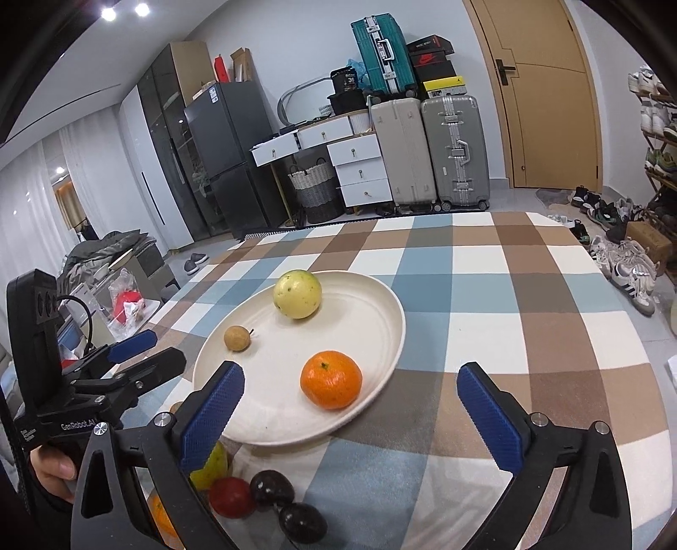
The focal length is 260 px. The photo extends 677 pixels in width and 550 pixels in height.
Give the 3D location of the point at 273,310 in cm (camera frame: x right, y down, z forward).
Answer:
(-9.5, 2.3, 31.1)

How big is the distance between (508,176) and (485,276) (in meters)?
2.19

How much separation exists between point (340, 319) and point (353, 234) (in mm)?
238

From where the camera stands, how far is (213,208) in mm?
2634

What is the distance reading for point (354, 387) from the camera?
0.17m

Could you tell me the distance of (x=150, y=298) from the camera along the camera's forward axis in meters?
1.21

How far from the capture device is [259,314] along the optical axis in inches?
12.03

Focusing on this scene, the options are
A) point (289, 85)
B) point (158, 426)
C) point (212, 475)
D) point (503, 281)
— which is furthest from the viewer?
point (289, 85)

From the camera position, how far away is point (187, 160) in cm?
231.9

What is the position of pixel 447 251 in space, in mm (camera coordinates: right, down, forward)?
(132, -55, 335)

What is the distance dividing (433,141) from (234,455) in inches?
70.84

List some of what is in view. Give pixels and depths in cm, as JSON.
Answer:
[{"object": "red fruit", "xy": [231, 496], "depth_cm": 11.6}, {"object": "orange", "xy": [330, 380], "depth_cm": 17.2}]

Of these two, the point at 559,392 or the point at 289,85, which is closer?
the point at 559,392

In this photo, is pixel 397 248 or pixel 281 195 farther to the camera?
pixel 281 195

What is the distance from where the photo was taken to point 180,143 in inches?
86.47

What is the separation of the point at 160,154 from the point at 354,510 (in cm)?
383.5

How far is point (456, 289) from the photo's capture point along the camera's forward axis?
268 millimetres

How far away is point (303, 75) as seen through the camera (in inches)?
75.28
